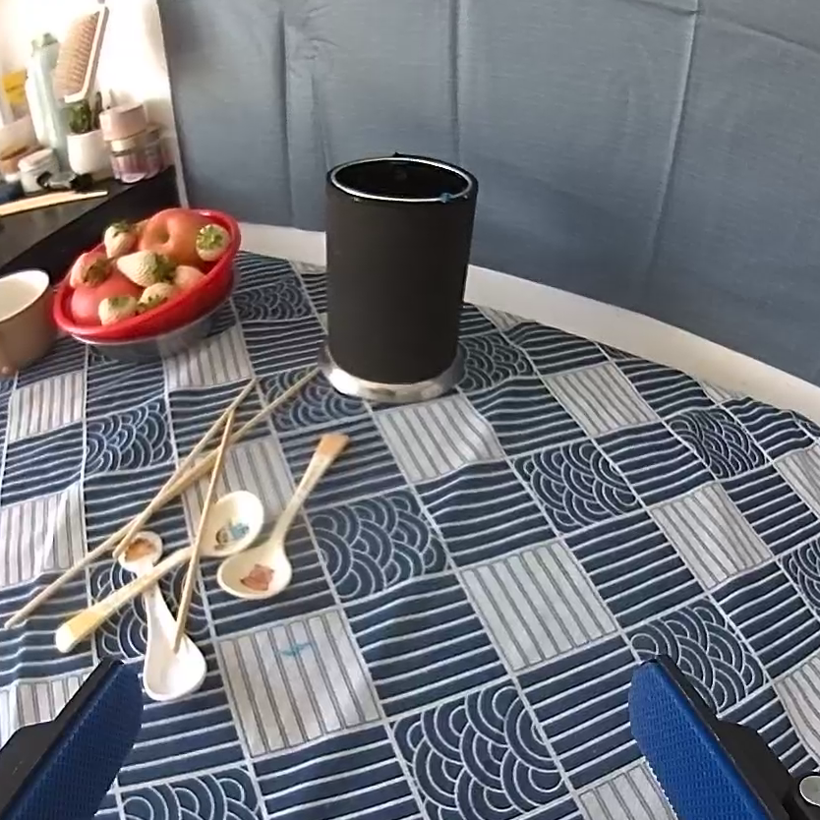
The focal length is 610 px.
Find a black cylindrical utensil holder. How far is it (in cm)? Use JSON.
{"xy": [398, 215], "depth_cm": 35.3}
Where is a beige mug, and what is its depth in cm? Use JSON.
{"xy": [5, 322], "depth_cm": 44.5}
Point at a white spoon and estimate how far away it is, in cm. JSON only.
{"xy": [262, 570], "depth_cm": 35.6}
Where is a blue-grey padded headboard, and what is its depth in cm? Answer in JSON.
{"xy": [655, 46], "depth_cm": 35.3}
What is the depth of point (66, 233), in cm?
58.4
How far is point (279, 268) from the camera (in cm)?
60.5
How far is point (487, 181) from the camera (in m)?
0.523
